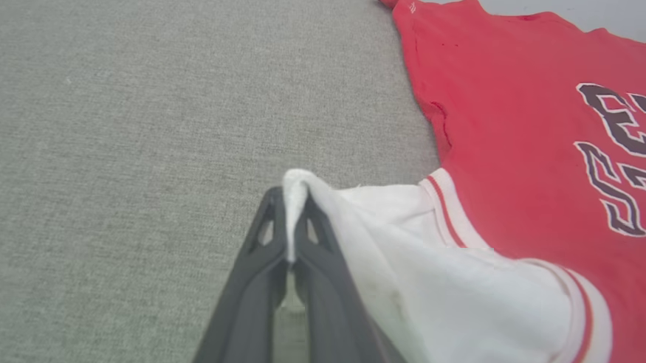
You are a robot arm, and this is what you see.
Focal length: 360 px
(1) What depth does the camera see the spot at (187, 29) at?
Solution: From the lens, the spot at (187, 29) is about 266 mm away.
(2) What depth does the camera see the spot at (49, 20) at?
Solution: From the lens, the spot at (49, 20) is about 255 mm away.
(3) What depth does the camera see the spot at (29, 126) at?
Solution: From the lens, the spot at (29, 126) is about 182 mm away.
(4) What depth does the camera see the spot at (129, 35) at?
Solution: From the lens, the spot at (129, 35) is about 250 mm away.
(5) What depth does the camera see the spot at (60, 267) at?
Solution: From the lens, the spot at (60, 267) is about 142 mm away.
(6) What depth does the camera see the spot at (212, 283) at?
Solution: From the lens, the spot at (212, 283) is about 150 mm away.
